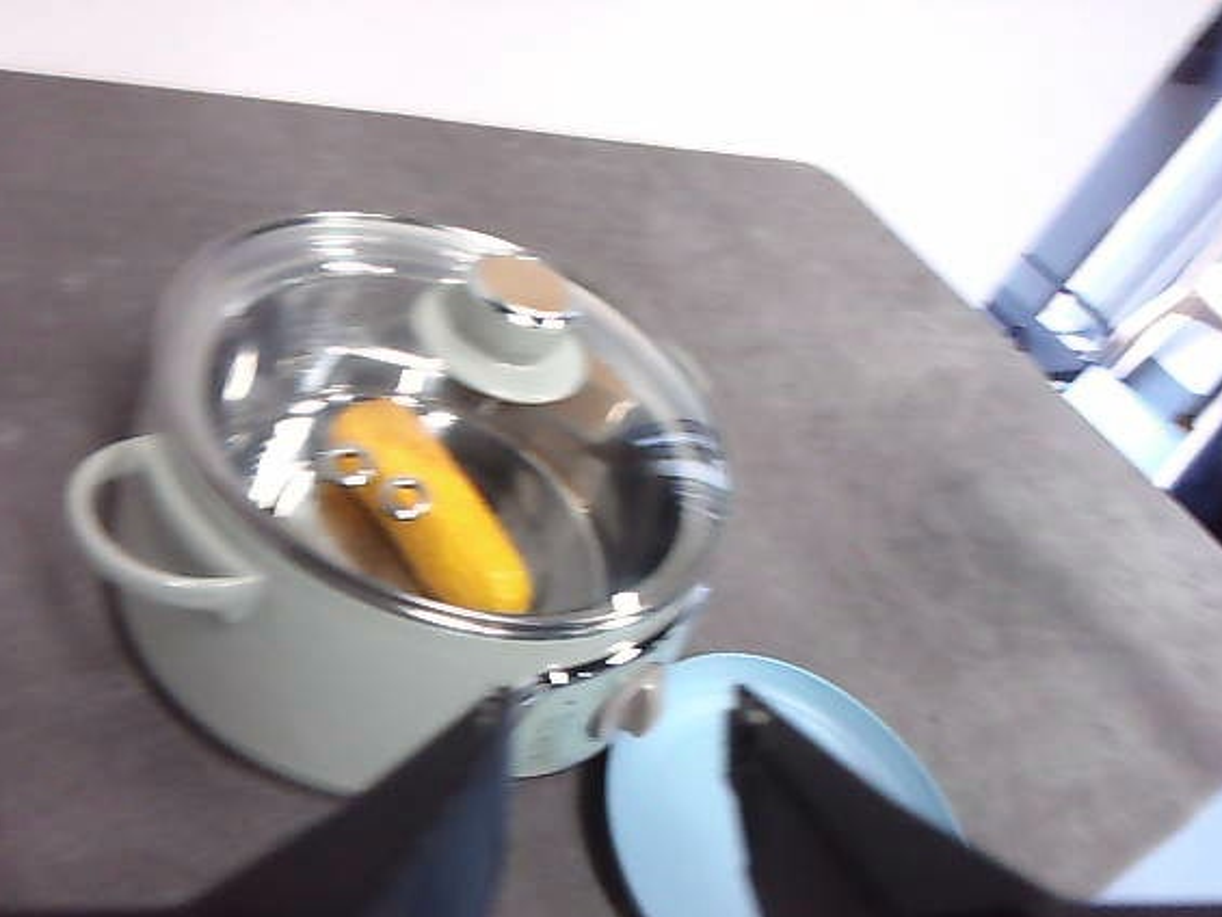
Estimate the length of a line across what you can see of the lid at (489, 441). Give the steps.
True size ≈ 23.4 cm
Edge pixels: (161, 310), (717, 532)
Apparent size = √((717 − 161)² + (532 − 310)²) = 599 px
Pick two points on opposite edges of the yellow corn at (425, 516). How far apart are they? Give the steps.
True size ≈ 4.5 cm
Edge pixels: (391, 541), (472, 483)
Apparent size = √((472 − 391)² + (541 − 483)²) = 100 px
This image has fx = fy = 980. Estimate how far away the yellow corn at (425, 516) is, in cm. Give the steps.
Depth = focal length × true size / apparent size = 980 × 4.5 / 100 = 44.1 cm
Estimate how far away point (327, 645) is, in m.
0.331
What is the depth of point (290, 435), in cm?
45.5
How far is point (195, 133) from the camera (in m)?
0.702
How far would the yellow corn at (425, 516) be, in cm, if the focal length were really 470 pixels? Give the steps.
Depth = focal length × true size / apparent size = 470 × 4.5 / 100 = 21.1 cm
